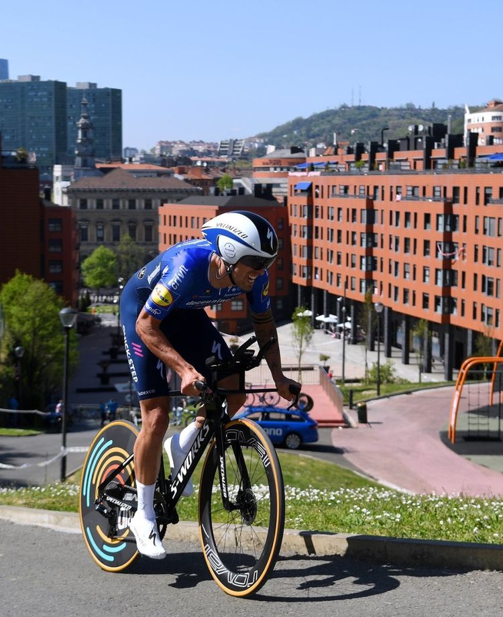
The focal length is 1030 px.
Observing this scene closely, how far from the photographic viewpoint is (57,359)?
186ft

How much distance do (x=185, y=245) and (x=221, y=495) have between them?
5.27 feet

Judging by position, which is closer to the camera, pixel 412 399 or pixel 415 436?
pixel 415 436

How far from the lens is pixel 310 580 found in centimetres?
642

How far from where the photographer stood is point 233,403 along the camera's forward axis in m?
6.58

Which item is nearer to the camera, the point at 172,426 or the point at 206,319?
the point at 206,319

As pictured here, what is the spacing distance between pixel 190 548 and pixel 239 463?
1.27 meters

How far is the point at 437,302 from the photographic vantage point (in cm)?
7681

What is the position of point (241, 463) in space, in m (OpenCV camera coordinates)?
(-0.06, 0.94, 6.29)

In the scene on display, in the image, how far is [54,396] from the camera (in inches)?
2447

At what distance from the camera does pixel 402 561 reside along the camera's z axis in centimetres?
670

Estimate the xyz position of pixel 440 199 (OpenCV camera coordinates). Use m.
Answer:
(13.98, -8.07, 76.38)

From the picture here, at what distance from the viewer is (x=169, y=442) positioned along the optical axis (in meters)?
6.80

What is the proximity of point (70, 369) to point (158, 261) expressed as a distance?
51.1m

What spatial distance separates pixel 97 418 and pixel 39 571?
41.7 meters

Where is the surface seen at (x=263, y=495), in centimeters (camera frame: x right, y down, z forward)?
(8, 115, 634)

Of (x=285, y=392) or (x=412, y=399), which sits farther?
(x=412, y=399)

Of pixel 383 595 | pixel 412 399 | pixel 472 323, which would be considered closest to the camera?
pixel 383 595

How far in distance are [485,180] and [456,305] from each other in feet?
32.2

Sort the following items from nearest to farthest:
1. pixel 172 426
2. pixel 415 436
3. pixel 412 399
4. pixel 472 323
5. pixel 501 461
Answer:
pixel 172 426 < pixel 501 461 < pixel 415 436 < pixel 412 399 < pixel 472 323

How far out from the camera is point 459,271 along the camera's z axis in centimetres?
7444

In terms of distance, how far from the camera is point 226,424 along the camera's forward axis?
21.2 feet

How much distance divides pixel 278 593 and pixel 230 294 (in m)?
1.83
